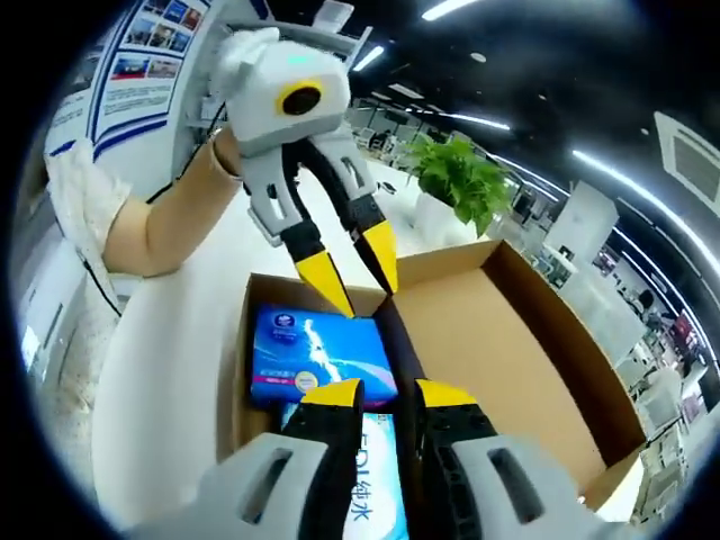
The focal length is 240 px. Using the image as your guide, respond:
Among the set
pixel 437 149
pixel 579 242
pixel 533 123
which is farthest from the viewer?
pixel 579 242

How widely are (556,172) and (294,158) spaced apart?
6.080 meters

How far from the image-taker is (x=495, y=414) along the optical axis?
0.499 ft

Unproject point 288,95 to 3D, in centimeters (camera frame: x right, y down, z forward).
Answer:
(-4.7, -9.3, 9.0)

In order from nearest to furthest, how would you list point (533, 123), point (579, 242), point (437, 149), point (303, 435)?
point (303, 435) < point (437, 149) < point (533, 123) < point (579, 242)

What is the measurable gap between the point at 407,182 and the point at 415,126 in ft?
14.928

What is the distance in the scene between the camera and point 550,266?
8.875 ft

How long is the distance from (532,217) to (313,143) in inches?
229.37

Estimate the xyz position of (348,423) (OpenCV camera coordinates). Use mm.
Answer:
(-11, 51, 68)

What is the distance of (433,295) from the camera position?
0.845ft

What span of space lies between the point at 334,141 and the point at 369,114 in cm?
590.5

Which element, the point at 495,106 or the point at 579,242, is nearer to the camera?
the point at 495,106

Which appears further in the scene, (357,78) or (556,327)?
(357,78)

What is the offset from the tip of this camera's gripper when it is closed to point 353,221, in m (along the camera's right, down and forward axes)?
(-0.028, -0.089, 0.020)

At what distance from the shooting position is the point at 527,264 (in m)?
0.234

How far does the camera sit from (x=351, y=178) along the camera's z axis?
0.488 feet

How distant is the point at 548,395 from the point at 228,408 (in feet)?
0.991

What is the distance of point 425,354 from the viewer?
20.1cm

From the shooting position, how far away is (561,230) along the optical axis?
412.9cm

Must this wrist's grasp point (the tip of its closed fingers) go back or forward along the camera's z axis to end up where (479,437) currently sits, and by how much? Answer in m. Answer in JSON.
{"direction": "back", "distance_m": 0.069}

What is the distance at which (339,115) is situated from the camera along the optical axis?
12.4cm

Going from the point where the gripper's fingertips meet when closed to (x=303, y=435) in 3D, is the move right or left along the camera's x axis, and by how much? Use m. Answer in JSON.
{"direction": "left", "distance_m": 0.035}

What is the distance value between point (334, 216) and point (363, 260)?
45.5cm

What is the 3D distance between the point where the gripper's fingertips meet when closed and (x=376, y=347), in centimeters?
10.7

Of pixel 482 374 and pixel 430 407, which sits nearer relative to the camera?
pixel 430 407

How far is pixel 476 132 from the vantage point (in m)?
4.410

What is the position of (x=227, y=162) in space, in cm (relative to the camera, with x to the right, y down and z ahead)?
(-13.0, -9.6, 15.5)
